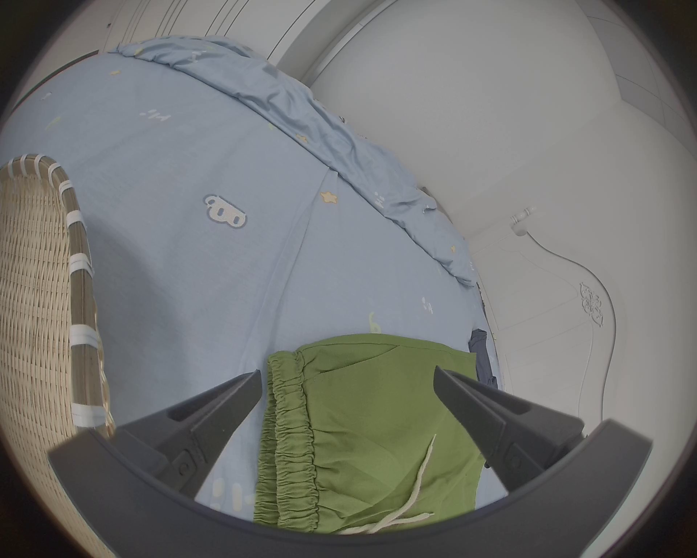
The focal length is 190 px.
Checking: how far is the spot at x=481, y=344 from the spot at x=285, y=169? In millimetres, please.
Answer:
775
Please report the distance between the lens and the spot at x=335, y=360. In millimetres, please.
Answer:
174
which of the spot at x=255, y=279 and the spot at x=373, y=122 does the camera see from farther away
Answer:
spot at x=373, y=122
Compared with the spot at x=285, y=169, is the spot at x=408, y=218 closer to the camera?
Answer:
No.
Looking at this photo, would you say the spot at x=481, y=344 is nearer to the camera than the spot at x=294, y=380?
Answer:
No.
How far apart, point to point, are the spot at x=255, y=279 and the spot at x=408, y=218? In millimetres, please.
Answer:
452
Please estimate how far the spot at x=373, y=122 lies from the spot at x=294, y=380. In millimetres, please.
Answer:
1500
